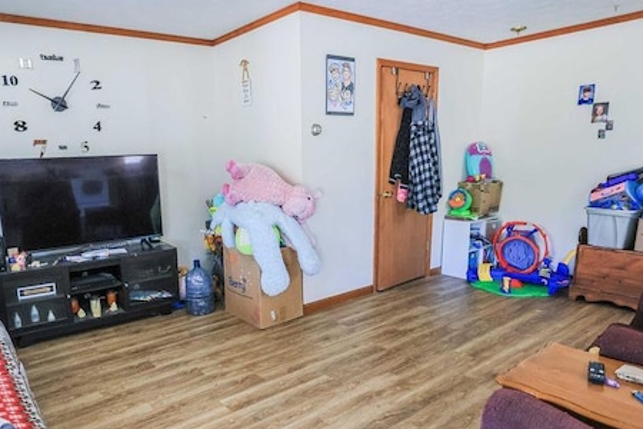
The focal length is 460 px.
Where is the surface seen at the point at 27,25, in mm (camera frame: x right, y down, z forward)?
(-2198, -1414, 3331)

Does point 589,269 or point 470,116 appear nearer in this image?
point 589,269

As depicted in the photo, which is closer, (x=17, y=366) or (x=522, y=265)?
(x=17, y=366)

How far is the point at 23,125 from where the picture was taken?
3357 mm

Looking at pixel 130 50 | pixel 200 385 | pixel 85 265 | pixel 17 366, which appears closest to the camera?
pixel 17 366

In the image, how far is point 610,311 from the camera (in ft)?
13.1

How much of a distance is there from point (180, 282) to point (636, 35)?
4334 millimetres

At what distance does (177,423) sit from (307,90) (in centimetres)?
248

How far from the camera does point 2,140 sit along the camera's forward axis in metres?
3.28

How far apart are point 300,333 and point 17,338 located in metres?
2.04

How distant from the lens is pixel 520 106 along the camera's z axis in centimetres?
494

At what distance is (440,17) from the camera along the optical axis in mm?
4051

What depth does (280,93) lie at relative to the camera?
12.0 feet

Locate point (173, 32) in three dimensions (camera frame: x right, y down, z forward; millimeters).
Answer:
(-1290, -1567, 3988)

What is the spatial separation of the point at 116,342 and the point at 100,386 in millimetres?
657

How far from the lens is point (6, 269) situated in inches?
118

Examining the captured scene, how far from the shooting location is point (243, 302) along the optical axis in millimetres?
3591

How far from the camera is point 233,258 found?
3636 mm

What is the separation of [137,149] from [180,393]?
2.33 meters

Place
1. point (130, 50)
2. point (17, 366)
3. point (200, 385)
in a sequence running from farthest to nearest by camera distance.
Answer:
point (130, 50) > point (200, 385) > point (17, 366)

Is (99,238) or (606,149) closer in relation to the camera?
(99,238)

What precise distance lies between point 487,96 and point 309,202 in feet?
9.00

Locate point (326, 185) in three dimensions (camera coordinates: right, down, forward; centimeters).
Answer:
(3, -23, 382)
